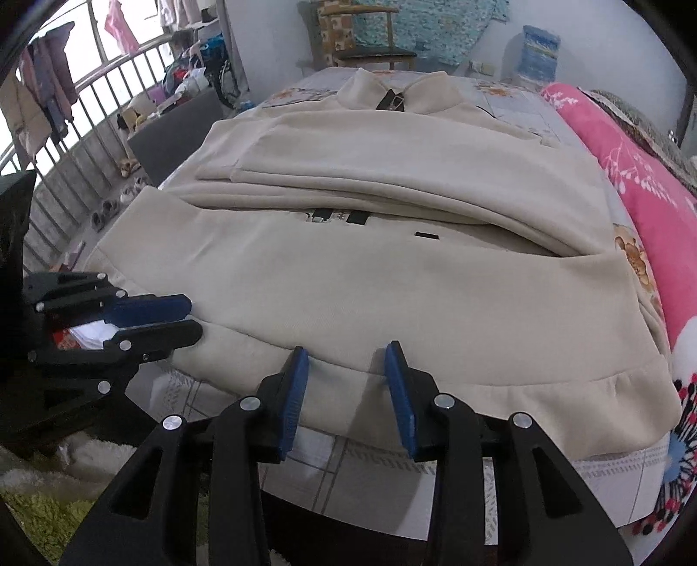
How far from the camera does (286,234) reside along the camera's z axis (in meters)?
0.177

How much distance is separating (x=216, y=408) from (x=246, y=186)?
182mm

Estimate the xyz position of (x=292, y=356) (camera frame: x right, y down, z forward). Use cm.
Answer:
(-2.3, 3.0, 11.4)

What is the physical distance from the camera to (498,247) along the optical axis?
0.158 metres

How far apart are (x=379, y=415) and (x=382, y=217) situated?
0.132 metres

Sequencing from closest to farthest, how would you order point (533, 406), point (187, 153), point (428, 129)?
1. point (533, 406)
2. point (428, 129)
3. point (187, 153)

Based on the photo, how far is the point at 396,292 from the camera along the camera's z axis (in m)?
0.146

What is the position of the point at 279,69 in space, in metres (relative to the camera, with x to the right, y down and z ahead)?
(-0.420, -1.374, 1.232)

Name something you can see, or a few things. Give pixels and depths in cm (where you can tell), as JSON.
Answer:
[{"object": "pink quilt", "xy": [644, 191]}, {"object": "large cream coat", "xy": [370, 278], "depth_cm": 15.1}, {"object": "bed", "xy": [514, 93], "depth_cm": 37.6}]

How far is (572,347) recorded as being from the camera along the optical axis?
0.110 meters

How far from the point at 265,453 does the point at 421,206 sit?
0.169 metres

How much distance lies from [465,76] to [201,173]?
1.957m

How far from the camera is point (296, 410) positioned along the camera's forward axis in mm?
91

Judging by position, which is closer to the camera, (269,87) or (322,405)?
(322,405)

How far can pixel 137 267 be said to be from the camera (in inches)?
7.26

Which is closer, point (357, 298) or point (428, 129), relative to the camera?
point (357, 298)

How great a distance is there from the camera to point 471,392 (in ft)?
0.368

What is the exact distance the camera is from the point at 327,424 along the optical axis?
0.383 feet
